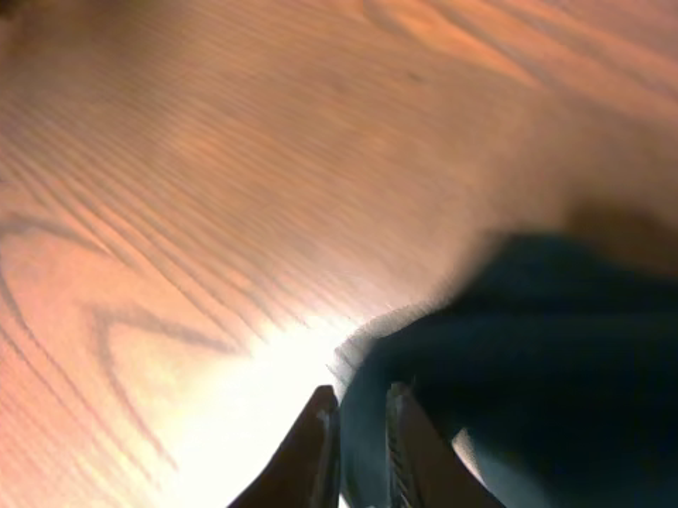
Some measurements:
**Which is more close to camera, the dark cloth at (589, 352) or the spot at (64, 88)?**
The dark cloth at (589, 352)

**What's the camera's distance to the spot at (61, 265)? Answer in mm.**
Roughly 290 mm

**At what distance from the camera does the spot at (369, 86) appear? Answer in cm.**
Roughly 23.4 cm

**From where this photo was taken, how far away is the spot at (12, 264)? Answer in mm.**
Roughly 304 mm

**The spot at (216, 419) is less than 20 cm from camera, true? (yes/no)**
No

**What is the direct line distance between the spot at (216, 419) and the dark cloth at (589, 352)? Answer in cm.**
Roughly 18.3 cm

